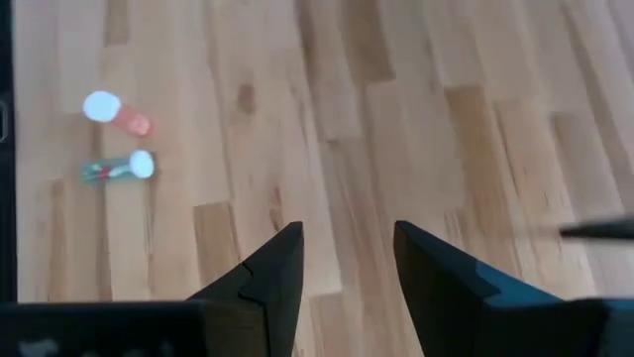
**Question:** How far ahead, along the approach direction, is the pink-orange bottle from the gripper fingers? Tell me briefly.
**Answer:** Looks like 17.7 cm.

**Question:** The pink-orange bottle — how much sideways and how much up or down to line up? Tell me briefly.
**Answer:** Go 19.5 cm left and 1.6 cm up.

